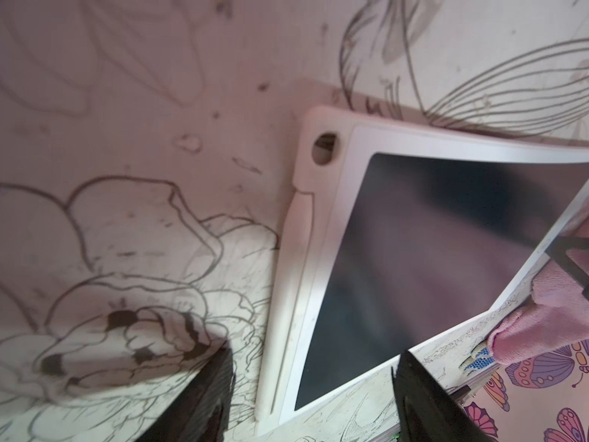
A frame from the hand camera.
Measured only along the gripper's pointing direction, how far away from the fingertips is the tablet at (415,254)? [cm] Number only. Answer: 3.6
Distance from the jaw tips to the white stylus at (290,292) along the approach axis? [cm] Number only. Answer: 0.7
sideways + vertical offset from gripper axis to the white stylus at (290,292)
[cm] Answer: left 0.9, up 2.6
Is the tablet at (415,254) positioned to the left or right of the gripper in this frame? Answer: right
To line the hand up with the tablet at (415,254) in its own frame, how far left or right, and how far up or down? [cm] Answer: right 4.7, up 2.2
